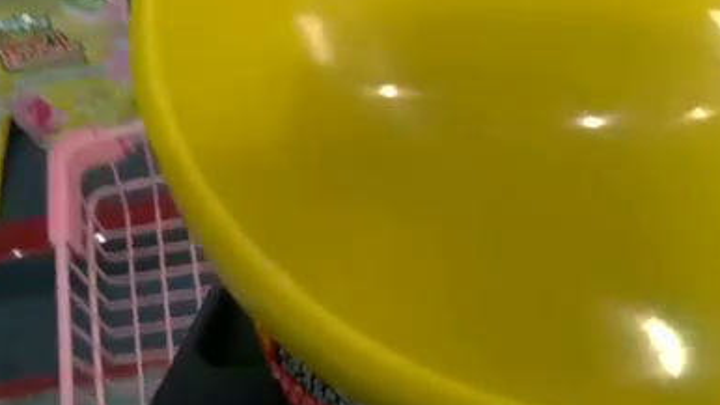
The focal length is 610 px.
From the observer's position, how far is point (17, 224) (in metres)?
0.601

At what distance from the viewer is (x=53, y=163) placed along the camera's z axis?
1.286 feet

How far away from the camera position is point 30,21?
511 mm

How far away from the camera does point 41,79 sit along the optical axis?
54.2cm

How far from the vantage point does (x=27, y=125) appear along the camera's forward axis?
577 millimetres

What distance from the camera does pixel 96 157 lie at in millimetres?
410
